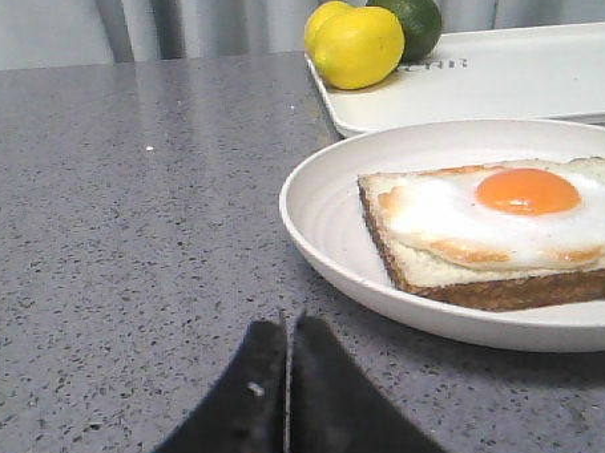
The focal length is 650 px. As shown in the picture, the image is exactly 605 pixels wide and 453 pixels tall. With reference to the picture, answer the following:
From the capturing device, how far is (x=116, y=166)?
41.5 centimetres

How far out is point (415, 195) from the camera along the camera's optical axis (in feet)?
0.937

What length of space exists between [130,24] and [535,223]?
1.733 ft

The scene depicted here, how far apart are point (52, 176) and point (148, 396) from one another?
0.235 metres

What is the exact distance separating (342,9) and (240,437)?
53.9cm

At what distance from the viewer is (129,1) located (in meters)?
0.654

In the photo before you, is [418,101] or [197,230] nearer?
[197,230]

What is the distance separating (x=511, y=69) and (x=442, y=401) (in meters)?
0.430

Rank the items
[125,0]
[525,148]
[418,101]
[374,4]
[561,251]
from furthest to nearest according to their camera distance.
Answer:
[125,0] > [374,4] > [418,101] > [525,148] > [561,251]

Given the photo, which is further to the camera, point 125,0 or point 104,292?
point 125,0

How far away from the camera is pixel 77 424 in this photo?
210 mm

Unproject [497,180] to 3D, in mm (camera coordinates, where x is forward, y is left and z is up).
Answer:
(292, -87, 21)

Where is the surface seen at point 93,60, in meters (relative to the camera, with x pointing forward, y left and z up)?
(0.676, 0.219, 0.174)

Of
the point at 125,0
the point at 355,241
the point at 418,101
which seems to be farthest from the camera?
the point at 125,0

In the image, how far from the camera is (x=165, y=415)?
0.211 metres

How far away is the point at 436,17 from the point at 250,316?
41.6cm

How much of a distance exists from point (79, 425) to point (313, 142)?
0.266 m

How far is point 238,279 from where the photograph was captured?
0.926 feet

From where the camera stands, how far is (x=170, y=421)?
0.208 meters

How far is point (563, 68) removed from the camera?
0.560m

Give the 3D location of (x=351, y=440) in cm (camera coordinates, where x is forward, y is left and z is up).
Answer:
(7.7, -0.6, -2.5)

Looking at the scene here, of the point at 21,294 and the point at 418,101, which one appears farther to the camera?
the point at 418,101

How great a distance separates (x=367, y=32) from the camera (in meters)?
0.502
